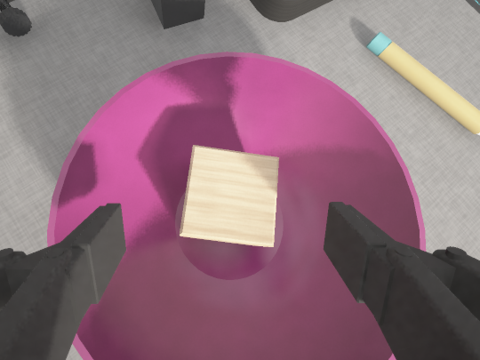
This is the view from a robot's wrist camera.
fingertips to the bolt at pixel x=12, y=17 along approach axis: 4 inches.
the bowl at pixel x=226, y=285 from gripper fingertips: 3 inches.
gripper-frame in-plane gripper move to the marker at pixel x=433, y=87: 7 inches right, then 2 inches up.
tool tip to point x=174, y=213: 3 inches.
